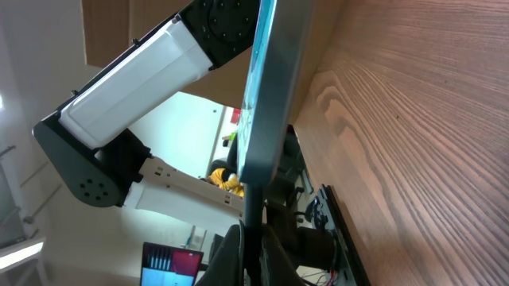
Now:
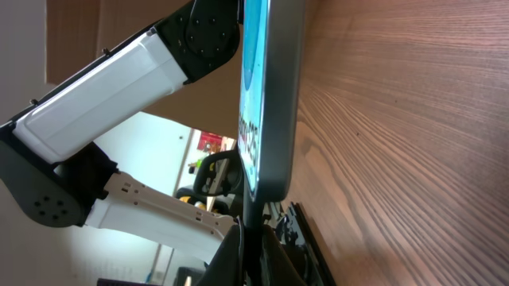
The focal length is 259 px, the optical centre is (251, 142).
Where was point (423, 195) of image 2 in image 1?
[470, 191]
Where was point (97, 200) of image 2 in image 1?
[133, 183]
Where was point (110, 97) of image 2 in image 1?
[137, 89]
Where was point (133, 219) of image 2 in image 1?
[165, 202]
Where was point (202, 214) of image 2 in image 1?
[231, 198]
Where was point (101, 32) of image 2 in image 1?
[133, 11]
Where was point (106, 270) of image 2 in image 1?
[152, 232]
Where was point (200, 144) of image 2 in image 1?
[234, 117]
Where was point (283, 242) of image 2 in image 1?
[313, 226]
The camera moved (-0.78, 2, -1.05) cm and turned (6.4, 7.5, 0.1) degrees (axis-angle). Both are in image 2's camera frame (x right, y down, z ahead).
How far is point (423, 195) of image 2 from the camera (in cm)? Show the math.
Same point in image 1: (470, 191)
Lens distortion: small
Without the rotation = (470, 191) rotated by (-6.4, -7.5, -0.1) degrees = (422, 215)
Parallax in y = 215 − 195 = 20 px
Pixels from centre = 215 − 142 = 73 px
Depth = (focal length × move down − pixels from centre × move ahead) ÷ parallax = (259 × 2 − 73 × (-1.05)) ÷ 20 = (518 − (-76.65)) ÷ 20 = 594.65 ÷ 20 = 29.7 cm
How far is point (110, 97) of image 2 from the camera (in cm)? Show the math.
Same point in image 1: (137, 89)
Lens distortion: small
Without the rotation = (137, 89) rotated by (-6.4, -7.5, -0.1) degrees = (96, 116)
Parallax in y = 116 − 97 = 19 px
Pixels from centre = 116 − 142 = -26 px
Depth = (focal length × move down − pixels from centre × move ahead) ÷ parallax = (259 × 2 − (-26) × (-1.05)) ÷ 19 = (518 − 27.3) ÷ 19 = 490.7 ÷ 19 = 25.8 cm
